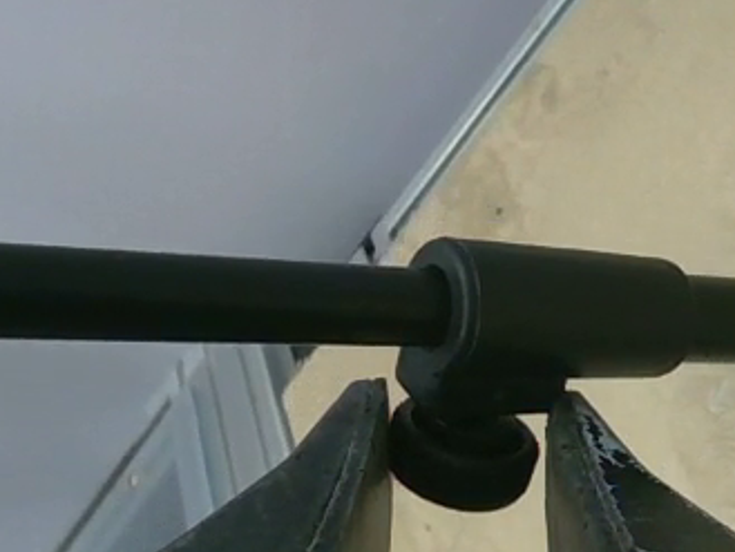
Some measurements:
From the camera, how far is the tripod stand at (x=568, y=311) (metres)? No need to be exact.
0.13 metres
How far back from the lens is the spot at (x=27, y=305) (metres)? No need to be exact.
0.11 metres
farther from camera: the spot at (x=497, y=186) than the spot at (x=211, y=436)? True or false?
False
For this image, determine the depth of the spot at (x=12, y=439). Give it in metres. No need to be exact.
0.57 metres
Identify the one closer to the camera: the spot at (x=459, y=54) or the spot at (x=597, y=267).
The spot at (x=597, y=267)
